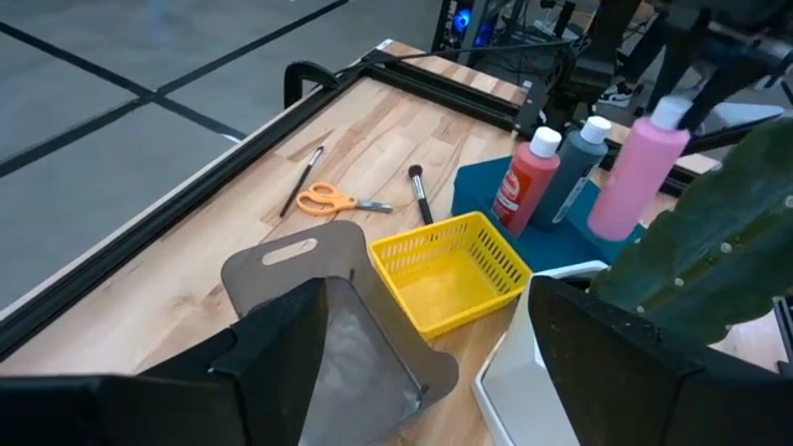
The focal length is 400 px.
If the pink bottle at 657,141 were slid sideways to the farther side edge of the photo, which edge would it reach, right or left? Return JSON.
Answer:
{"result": "left"}
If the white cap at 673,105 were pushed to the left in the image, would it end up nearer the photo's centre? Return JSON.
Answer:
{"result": "yes"}
